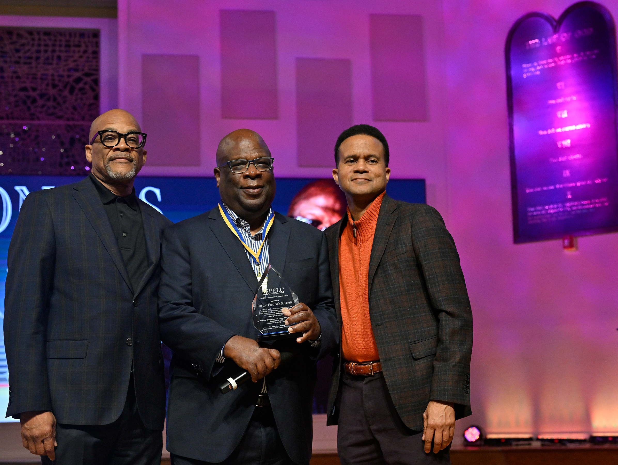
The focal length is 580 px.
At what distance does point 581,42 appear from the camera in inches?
186

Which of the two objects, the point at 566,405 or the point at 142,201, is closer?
the point at 142,201

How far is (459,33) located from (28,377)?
4458mm

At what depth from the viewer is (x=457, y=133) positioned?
5062 mm

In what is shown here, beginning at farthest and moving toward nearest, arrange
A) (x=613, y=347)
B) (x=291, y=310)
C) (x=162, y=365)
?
1. (x=613, y=347)
2. (x=162, y=365)
3. (x=291, y=310)

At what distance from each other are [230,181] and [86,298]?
738mm

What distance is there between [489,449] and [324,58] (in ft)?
11.3

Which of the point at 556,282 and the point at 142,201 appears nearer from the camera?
the point at 142,201

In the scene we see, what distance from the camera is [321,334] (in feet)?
7.37

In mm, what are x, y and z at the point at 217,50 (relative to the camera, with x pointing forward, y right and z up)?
(4926, -783, 1550)

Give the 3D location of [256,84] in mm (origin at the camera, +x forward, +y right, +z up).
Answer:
(4945, -453, 1269)

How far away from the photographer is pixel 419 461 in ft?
7.32

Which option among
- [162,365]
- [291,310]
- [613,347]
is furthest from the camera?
[613,347]

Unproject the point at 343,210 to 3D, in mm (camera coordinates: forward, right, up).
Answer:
(4828, 285, 182)

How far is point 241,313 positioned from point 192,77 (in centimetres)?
316

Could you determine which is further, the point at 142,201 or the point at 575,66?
the point at 575,66

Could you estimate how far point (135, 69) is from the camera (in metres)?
4.80

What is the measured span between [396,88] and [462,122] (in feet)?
2.14

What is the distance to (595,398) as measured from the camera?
4.69 meters

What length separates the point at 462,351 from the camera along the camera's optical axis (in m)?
2.22

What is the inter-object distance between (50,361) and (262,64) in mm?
3417

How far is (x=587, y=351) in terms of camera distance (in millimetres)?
4711

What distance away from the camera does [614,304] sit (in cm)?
467
